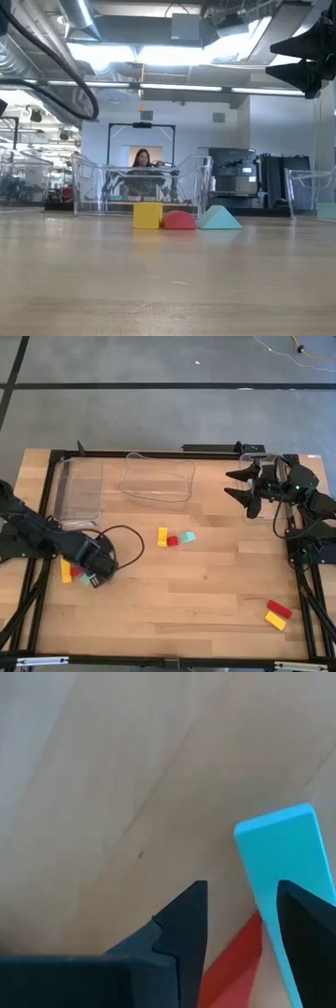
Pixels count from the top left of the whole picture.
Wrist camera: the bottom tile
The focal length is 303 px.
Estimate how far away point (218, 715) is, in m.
0.12
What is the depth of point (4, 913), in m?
0.17
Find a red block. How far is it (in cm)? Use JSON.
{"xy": [234, 961], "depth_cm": 16.0}
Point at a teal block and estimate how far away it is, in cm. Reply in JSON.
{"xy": [287, 863], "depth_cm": 11.7}
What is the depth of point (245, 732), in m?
0.12
